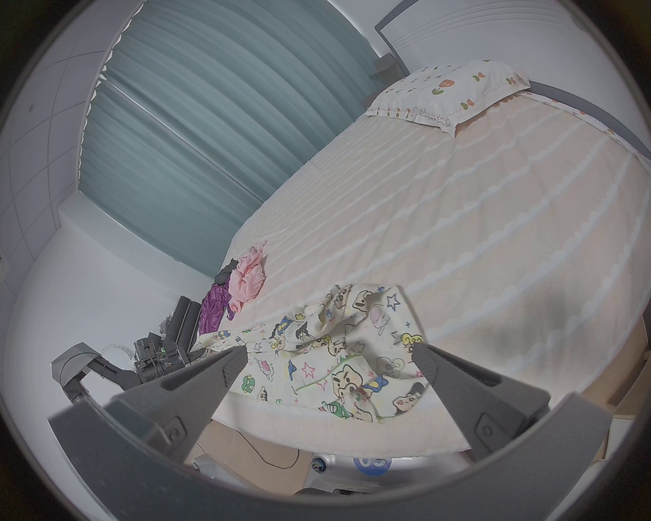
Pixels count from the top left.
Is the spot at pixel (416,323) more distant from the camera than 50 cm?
No.
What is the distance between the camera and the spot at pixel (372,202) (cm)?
41.8 cm.
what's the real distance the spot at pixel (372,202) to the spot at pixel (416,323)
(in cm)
30.4 cm.
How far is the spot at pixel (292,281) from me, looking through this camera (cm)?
48.3 cm.
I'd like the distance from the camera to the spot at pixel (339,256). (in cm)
40.1 cm.
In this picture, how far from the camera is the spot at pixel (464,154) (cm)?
28.3 cm.
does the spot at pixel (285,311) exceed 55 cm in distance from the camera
No.
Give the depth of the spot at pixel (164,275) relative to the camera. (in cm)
191.2 cm.
